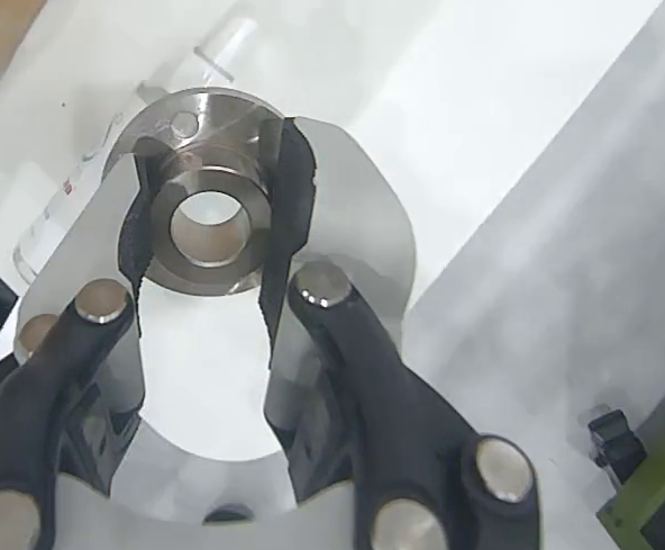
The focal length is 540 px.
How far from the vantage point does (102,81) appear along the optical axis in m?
0.228

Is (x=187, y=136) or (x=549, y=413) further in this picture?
(x=549, y=413)

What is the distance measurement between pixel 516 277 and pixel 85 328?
81.0 cm

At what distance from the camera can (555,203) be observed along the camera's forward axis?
818mm

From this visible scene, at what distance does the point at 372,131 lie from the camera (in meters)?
0.226

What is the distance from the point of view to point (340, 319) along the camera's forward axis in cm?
8.6

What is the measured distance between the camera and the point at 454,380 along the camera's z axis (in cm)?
86.0

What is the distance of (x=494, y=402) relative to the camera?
0.862m

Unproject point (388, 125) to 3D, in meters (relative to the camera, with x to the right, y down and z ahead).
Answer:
(0.022, -0.060, 0.225)

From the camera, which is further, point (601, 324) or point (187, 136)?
point (601, 324)

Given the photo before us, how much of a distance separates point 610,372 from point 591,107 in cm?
36.7

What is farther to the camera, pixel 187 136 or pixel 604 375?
pixel 604 375

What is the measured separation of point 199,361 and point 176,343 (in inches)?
0.50

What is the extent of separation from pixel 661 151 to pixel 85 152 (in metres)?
0.808

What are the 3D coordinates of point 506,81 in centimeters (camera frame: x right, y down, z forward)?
(6.8, -7.5, 21.9)

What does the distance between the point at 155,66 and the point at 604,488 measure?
34.67 inches

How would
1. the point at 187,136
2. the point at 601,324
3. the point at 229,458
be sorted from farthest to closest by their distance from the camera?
the point at 601,324 → the point at 229,458 → the point at 187,136

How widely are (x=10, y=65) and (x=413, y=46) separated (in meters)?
0.193

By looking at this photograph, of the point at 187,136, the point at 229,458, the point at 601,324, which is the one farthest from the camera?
the point at 601,324

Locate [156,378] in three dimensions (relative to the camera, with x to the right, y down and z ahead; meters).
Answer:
(-0.081, 0.048, 0.246)

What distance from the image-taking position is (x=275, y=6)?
21.9 centimetres

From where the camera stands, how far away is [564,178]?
0.813 meters

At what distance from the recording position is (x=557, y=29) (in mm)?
215
